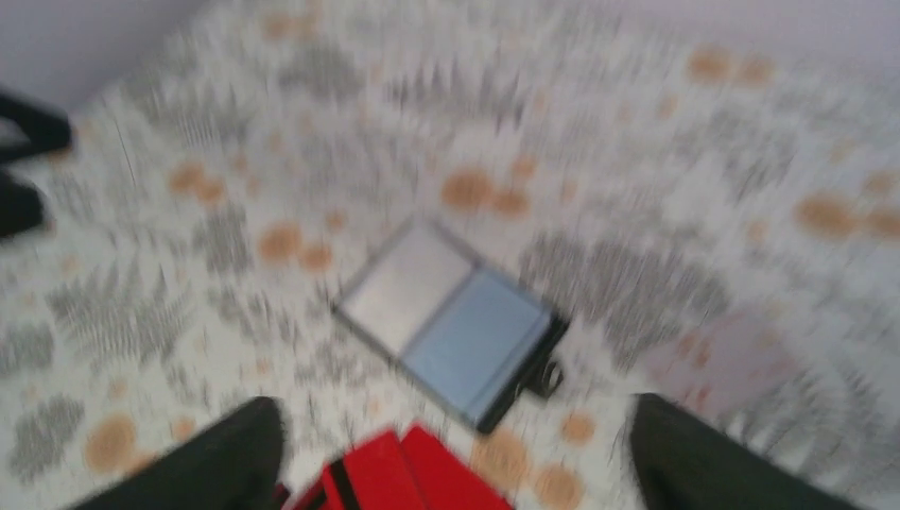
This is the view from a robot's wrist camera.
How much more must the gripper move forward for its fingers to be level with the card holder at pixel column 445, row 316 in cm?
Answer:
23.6
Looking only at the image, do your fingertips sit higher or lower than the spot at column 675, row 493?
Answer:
higher
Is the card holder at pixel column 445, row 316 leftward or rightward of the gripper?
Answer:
left
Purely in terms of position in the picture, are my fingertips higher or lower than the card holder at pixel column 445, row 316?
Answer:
lower
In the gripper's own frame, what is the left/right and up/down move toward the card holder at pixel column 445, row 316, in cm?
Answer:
left 1.4 / down 12.5
